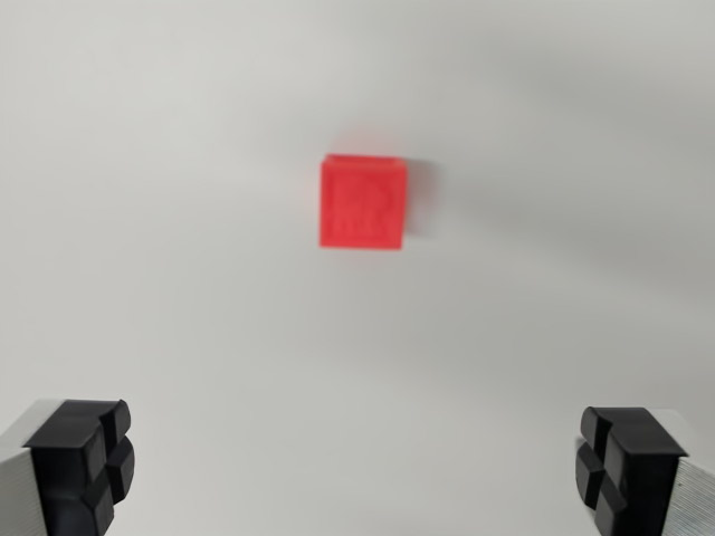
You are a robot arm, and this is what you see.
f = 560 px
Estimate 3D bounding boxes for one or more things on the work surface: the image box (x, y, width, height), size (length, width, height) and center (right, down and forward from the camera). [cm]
- red cube: [320, 155, 87, 94]; [5.6, 5.3, 5.2]; [0.5, -4.7, 38.2] cm

